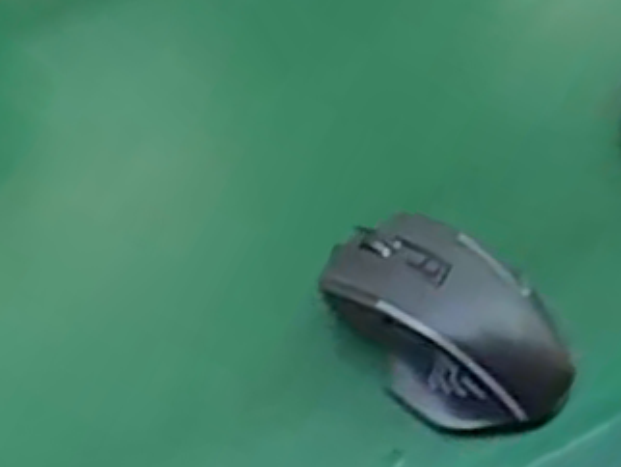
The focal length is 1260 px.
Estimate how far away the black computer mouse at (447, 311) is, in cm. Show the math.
Opposite edges: (379, 222), (524, 430)
True span: about 10.8 cm
Span in pixels = sqrt((524 - 379)^2 + (430 - 222)^2) = 254 px
Depth = focal length * true span / span in pixels = 1260 * 10.8 / 254 = 53.6 cm
